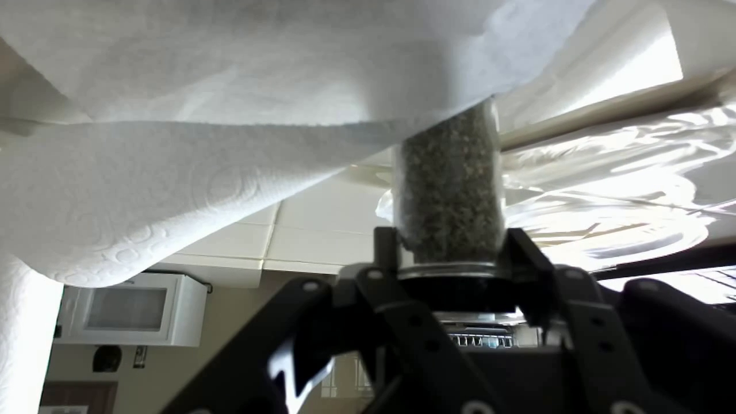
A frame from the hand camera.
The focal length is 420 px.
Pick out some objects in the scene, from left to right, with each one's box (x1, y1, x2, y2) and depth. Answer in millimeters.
white paper towel roll: [0, 246, 63, 414], 373 mm
white paper towel roll: [0, 0, 595, 125], 155 mm
white wall cabinet: [55, 273, 207, 346], 1765 mm
clear plastic bag: [502, 103, 736, 270], 283 mm

